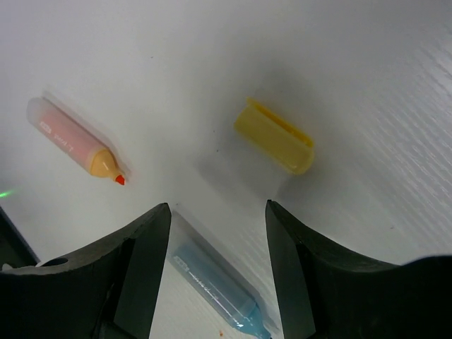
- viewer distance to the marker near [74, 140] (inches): 7.8
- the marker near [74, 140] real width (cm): 2.2
